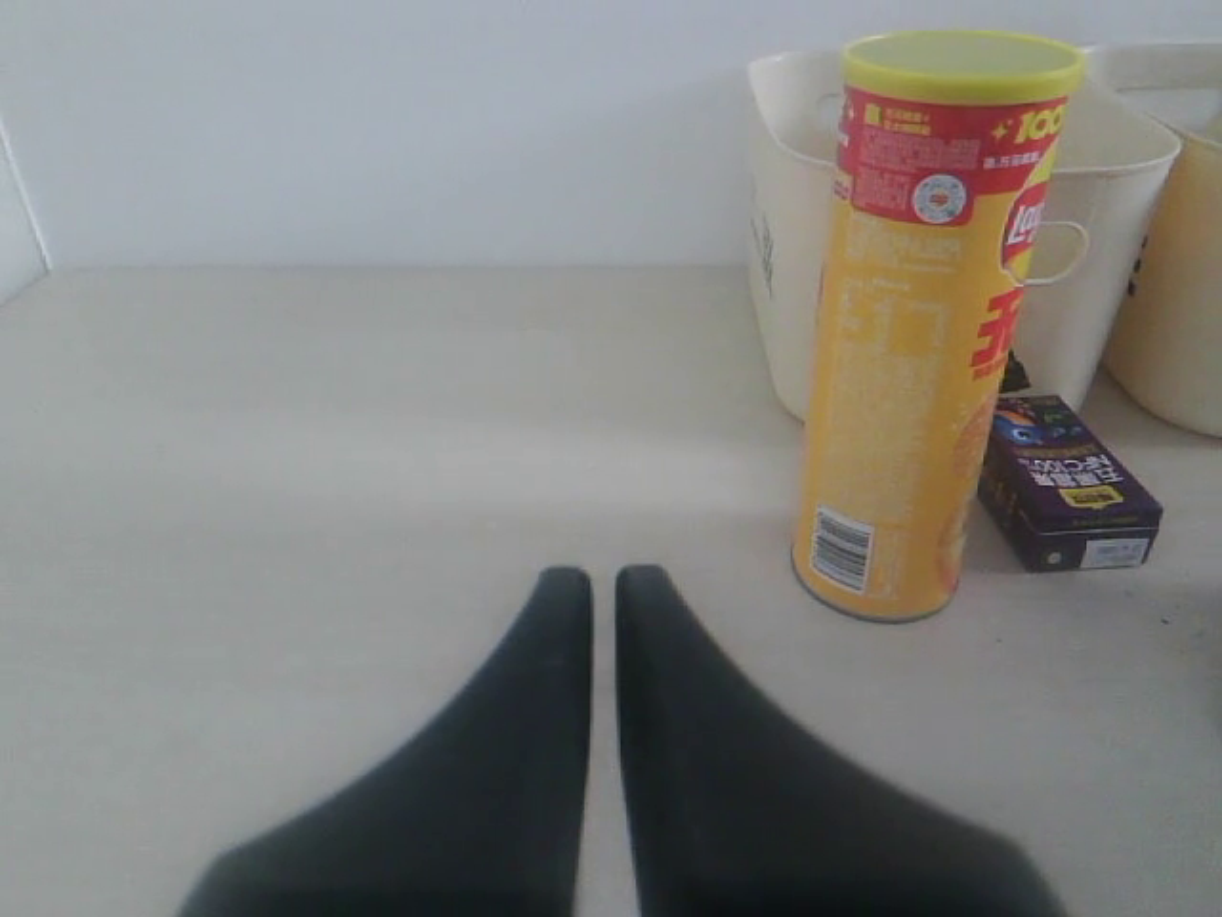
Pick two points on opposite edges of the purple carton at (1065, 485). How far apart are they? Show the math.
Actual span: about 5.6 cm
Endpoints: (1009, 540), (1104, 449)
Apparent span = sqrt((1104 - 1009)^2 + (540 - 449)^2) = 132 px
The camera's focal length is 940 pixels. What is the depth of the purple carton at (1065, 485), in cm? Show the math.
Depth = focal length * actual span / apparent span = 940 * 5.6 / 132 = 39.9 cm
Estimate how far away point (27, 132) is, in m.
0.644
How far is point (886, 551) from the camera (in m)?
0.348
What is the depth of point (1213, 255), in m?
0.425
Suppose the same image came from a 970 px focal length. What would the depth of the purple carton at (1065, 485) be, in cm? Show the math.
Depth = focal length * actual span / apparent span = 970 * 5.6 / 132 = 41.2 cm
